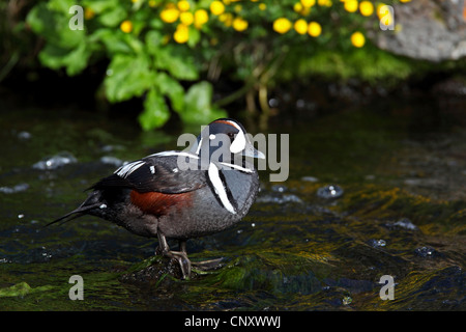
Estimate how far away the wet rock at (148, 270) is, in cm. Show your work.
Edges: (121, 276), (180, 269)
Physical size ~ 35.5 cm
Size in the image = sqrt((180 - 121)**2 + (276 - 269)**2) = 59 px
Focal length ~ 650 px
Depth = focal length * physical size / size in the image = 650 * 35.5 / 59 = 391.1 cm
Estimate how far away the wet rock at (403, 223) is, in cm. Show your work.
Edges: (386, 223), (417, 228)
Physical size ~ 23.7 cm
Size in the image = sqrt((417 - 386)**2 + (228 - 223)**2) = 31 px
Depth = focal length * physical size / size in the image = 650 * 23.7 / 31 = 496.9 cm
